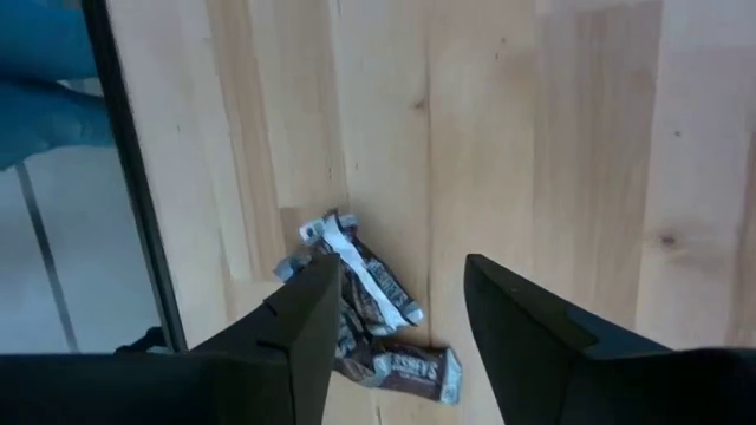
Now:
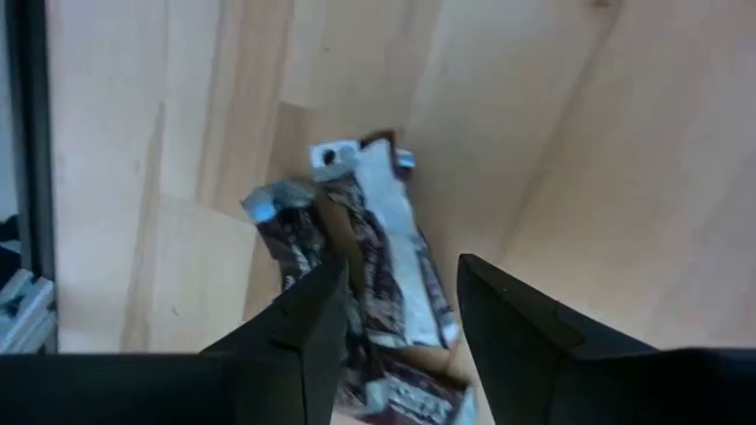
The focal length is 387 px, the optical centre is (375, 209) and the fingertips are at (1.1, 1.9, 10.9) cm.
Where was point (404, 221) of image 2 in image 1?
[357, 256]
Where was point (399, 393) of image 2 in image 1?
[402, 364]
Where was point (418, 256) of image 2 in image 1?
[373, 273]
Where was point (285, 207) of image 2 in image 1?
[297, 266]
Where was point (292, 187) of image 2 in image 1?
[298, 253]
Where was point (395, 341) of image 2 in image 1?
[386, 330]
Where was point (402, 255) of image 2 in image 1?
[364, 275]
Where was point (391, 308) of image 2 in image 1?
[373, 308]
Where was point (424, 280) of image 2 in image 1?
[383, 286]
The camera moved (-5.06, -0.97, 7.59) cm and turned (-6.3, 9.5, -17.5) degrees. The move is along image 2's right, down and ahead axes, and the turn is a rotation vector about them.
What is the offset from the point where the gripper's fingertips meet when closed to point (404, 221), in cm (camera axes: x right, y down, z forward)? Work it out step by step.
In image 1: (357, 256)
Lens distortion: small
With the camera's turn undone = (357, 256) rotated by (6.3, -9.5, 17.5) degrees = (286, 197)
Parallax in x = 286 - 404 = -118 px
Pixels from centre = 286 - 375 = -89 px
Depth = (focal length · move right - pixels from centre · move ahead) / parallax = (387 · (-5.06) - (-89) · 7.59) / (-118) = (-1958.22 - (-675.51)) / (-118) = -1282.71 / (-118) = 10.9 cm
Right of the camera = (x - centre x) · depth / focal length = (404 - 375) · 10.9 / 387 = 0.8 cm
Down from the camera = (y - centre y) · depth / focal length = (221 - 209) · 10.9 / 387 = 0.3 cm
From the fingertips = (right, down, depth) - fingertips = (0.8, 0.3, 10.9) - (1.1, 1.9, 10.9) = (-0.3, -1.6, 0.0) cm
Between the fingers? maybe
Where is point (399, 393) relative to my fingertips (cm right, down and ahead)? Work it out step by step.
In image 1: (402, 364)
Lens distortion: small
With the camera's turn undone = (402, 364) rotated by (6.3, -9.5, 17.5) degrees = (298, 310)
Parallax in x = 298 - 399 = -101 px
Pixels from centre = 298 - 375 = -77 px
Depth = (focal length · move right - pixels from centre · move ahead) / parallax = (387 · (-5.06) - (-77) · 7.59) / (-101) = (-1958.22 - (-584.43)) / (-101) = -1373.79 / (-101) = 13.6 cm
Right of the camera = (x - centre x) · depth / focal length = (399 - 375) · 13.6 / 387 = 0.8 cm
Down from the camera = (y - centre y) · depth / focal length = (393 - 209) · 13.6 / 387 = 6.5 cm
From the fingertips = (right, down, depth) - fingertips = (0.8, 6.5, 13.6) - (1.1, 1.9, 10.9) = (-0.3, 4.6, 2.7) cm
Between the fingers? no
